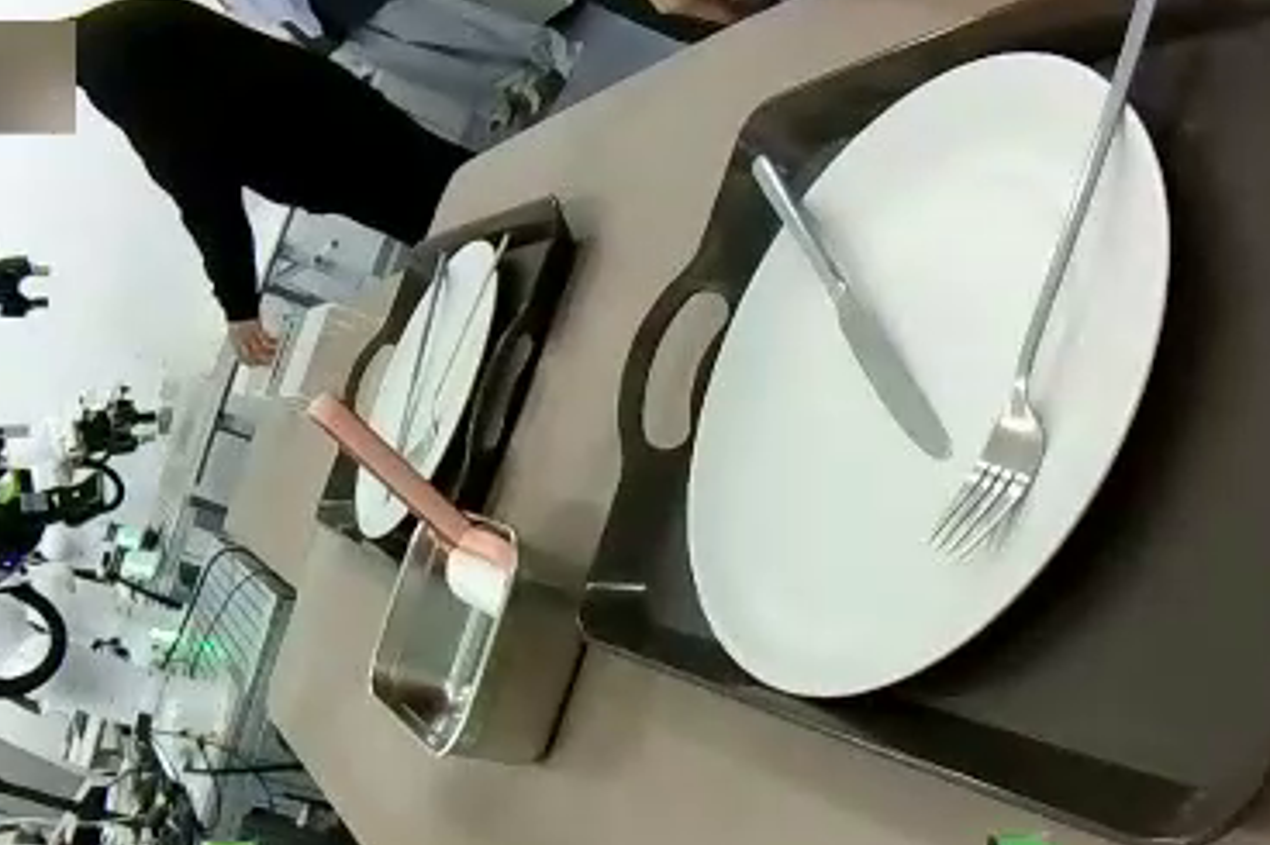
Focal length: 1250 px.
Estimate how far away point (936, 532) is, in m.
0.434
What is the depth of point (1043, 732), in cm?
37.2
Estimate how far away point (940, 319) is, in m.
0.473
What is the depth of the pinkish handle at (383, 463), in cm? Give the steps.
Actual span: about 11.2 cm
Edges: (314, 399), (466, 539)
Span in pixels = sqrt((466 - 314)^2 + (539 - 399)^2) = 207 px
Distance from the camera = focal length * actual span / span in pixels = 1250 * 11.2 / 207 = 67.6 cm
